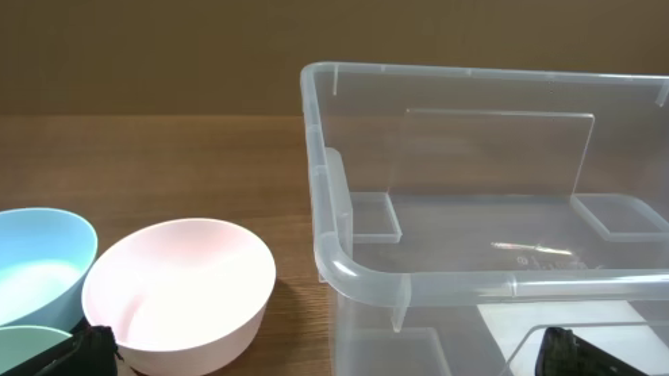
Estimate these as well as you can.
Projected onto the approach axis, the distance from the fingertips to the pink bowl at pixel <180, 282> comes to twenty centimetres.
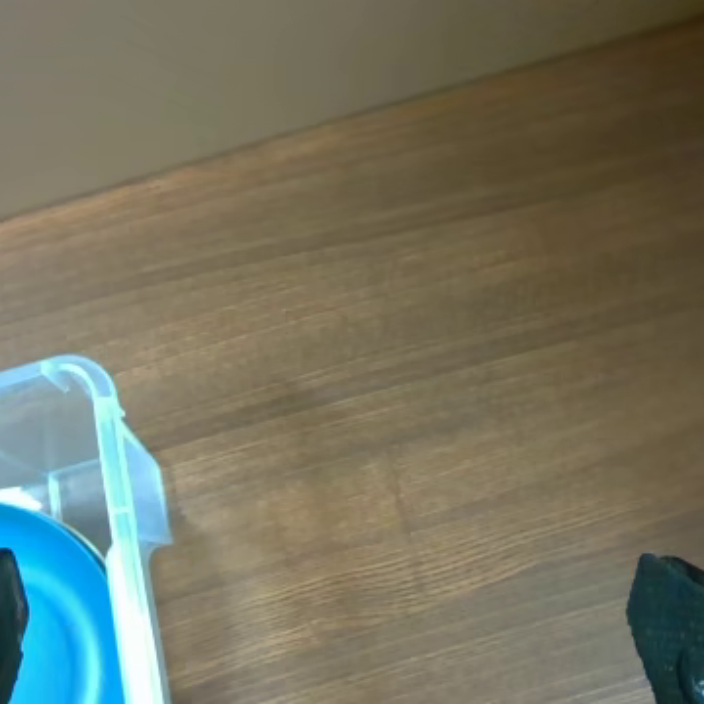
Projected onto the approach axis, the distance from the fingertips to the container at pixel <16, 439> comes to twenty-four centimetres.
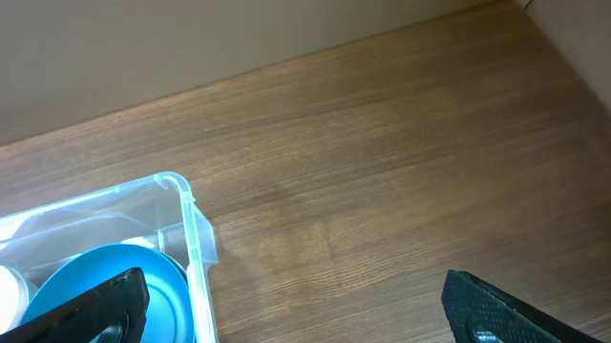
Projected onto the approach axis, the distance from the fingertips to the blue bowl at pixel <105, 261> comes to twenty-two centimetres.
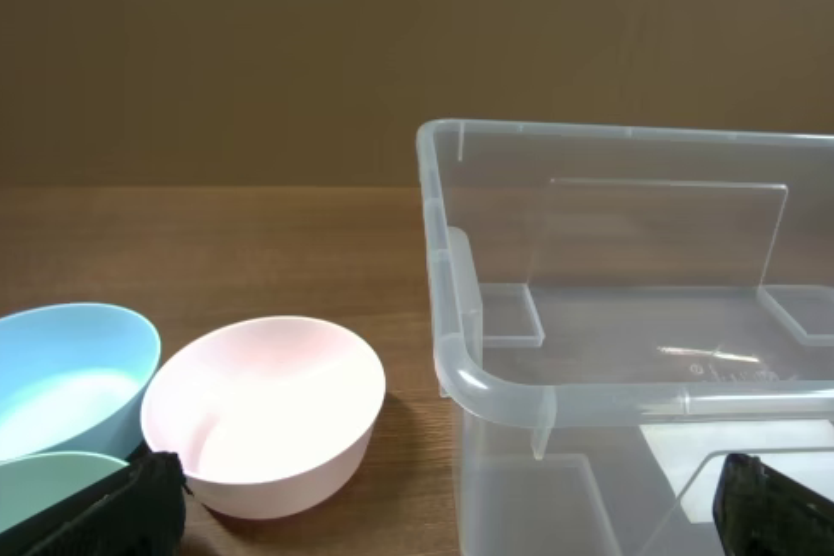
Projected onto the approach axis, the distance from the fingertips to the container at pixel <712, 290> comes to thirty-four centimetres.
